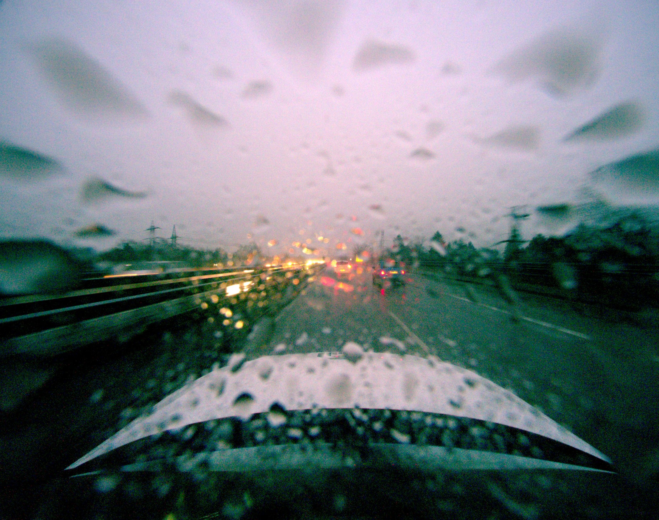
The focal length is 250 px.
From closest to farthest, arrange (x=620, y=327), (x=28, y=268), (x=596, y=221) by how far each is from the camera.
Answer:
(x=620, y=327)
(x=28, y=268)
(x=596, y=221)

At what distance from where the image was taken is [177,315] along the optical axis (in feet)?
13.0

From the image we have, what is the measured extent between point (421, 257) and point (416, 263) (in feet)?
1.46

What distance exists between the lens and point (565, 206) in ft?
54.2

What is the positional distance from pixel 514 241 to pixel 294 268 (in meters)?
19.9

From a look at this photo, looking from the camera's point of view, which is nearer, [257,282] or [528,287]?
[257,282]

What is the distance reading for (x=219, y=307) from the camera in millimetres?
5351

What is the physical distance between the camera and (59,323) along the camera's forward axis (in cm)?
252

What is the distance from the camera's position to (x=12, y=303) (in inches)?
136

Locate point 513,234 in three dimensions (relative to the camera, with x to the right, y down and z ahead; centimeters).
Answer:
(1572, -209, 2155)

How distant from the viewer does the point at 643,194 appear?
14.5 meters

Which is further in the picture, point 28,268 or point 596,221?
point 596,221

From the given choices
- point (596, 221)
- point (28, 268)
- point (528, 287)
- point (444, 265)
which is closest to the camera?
point (528, 287)

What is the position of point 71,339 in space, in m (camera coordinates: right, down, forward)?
(-4.07, 1.23, 3.82)

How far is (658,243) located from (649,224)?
43.2 inches

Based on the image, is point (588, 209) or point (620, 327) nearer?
point (620, 327)

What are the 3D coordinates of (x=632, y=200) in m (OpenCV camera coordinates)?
(17.36, -3.30, 14.33)

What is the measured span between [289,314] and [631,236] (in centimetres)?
2142

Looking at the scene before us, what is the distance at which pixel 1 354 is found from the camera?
2.20 meters

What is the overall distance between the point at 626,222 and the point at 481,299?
13008 mm

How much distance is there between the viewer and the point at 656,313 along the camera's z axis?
6.66 m

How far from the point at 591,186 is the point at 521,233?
5733mm

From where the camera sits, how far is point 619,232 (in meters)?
15.7
